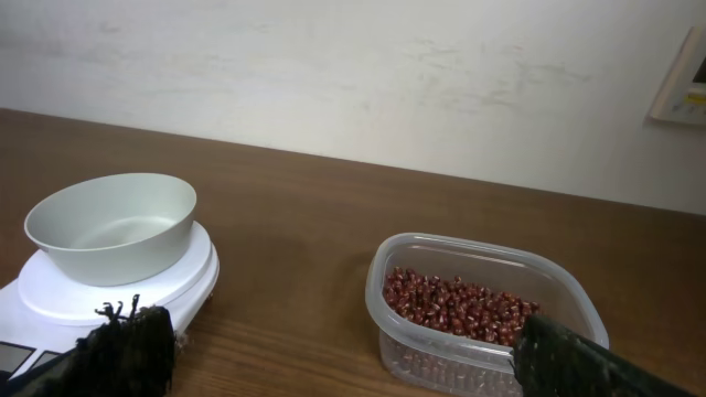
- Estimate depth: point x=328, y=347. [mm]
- 292 mm.
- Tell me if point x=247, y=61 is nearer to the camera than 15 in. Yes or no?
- No.
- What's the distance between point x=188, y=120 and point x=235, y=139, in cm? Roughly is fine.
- 9 cm.
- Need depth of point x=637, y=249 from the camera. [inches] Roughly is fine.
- 18 in.
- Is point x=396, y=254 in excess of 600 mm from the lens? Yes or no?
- No.
